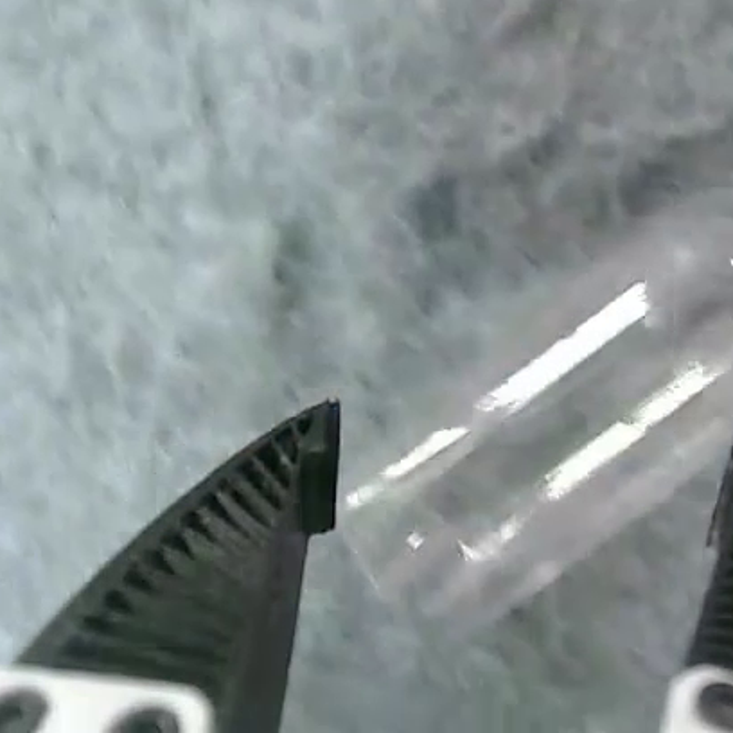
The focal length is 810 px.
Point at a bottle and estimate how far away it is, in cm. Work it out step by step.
Position in the image: (696, 329)
Edges: (562, 290), (702, 468)
Size in pixels = sqrt((702 - 562)^2 + (468 - 290)^2) = 226 px
Real size: about 4.7 cm
Distance = focal length * real size / size in pixels = 810 * 4.7 / 226 = 16.8 cm
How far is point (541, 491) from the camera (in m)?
0.18
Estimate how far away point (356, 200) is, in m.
0.20
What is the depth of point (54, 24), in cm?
22.7
